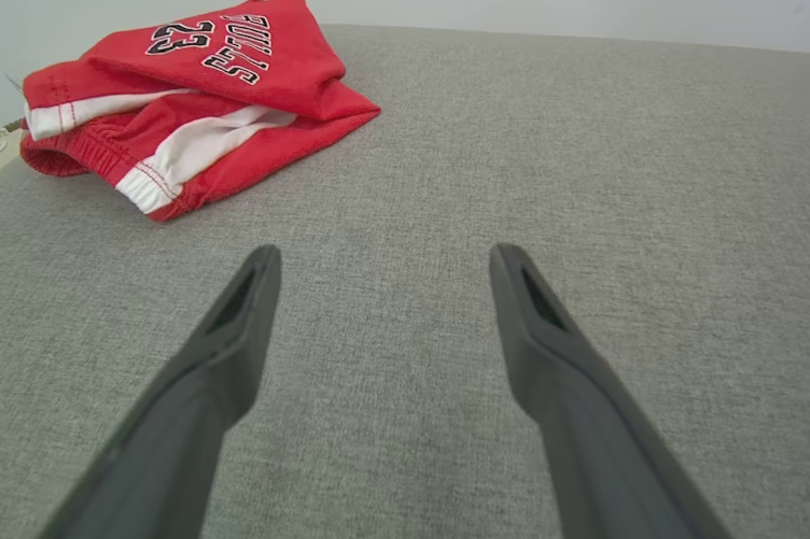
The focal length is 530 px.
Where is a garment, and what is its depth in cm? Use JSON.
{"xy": [205, 98], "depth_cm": 24.1}
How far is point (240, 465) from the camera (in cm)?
15.6
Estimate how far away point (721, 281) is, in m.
0.189
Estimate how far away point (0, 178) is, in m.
0.283
